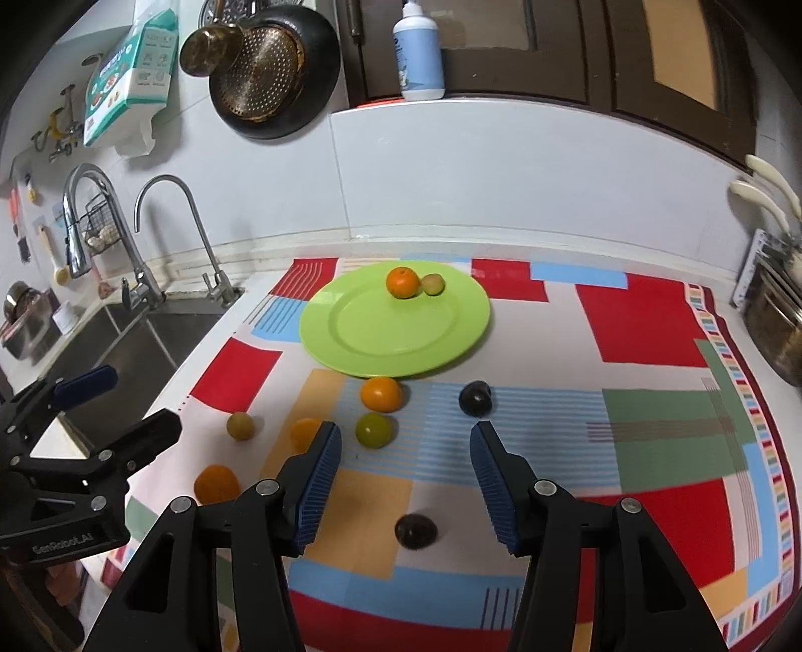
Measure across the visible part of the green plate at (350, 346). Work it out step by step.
Actual size ≈ 21.4 cm
Edge pixels: (299, 319), (490, 319)
Size in the image = 490 - 299 = 191 px
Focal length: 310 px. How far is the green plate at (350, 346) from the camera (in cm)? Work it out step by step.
Depth = focal length · actual size / size in the image = 310 · 21.4 / 191 = 34.7 cm
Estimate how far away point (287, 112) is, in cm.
30.2
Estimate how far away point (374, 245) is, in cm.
44.5
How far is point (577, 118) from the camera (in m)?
0.264
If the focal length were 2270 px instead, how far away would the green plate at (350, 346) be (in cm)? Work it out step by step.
Depth = focal length · actual size / size in the image = 2270 · 21.4 / 191 = 254.3 cm
